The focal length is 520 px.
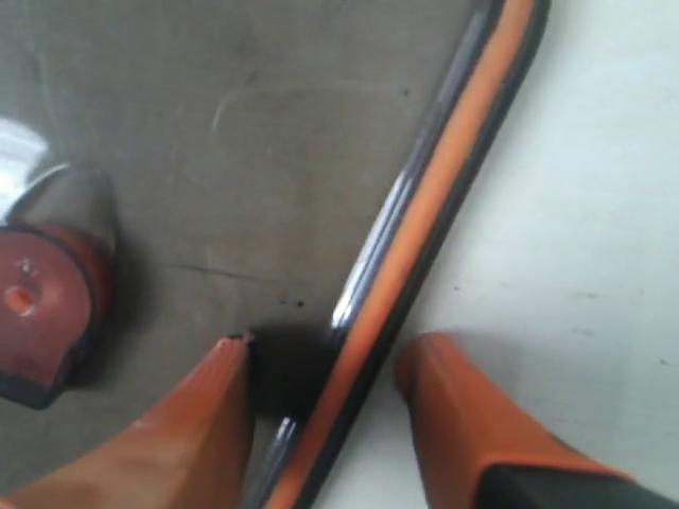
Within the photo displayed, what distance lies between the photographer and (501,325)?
0.121 m

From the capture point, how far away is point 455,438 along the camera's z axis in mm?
84

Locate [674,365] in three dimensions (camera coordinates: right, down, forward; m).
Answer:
(0.079, 0.032, 0.124)

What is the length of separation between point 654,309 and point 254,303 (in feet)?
0.301

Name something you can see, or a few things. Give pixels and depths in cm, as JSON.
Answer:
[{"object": "lid", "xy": [266, 139], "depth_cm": 11.3}]

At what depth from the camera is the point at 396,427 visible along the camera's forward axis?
12.6 cm

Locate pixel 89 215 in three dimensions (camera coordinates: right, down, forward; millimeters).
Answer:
(-55, -3, 116)

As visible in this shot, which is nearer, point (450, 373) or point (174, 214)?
point (450, 373)

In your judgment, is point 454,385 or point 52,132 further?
point 52,132

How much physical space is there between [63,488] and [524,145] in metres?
0.102

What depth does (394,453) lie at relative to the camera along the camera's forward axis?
127mm

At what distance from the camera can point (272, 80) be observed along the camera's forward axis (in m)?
0.111

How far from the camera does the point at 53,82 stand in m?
0.111

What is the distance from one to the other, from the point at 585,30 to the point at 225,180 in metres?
0.082

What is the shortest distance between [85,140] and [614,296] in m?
0.122

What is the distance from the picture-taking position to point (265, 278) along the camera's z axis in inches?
4.69

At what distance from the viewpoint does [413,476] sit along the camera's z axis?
0.128 metres
